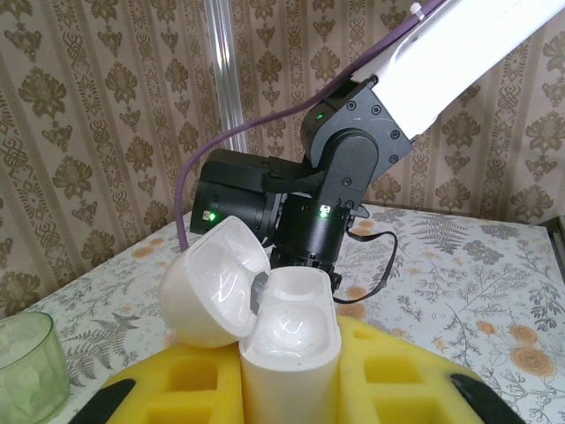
breadth of the lid (millimetres) = 21
depth at the white charging case (millimetres) = 69
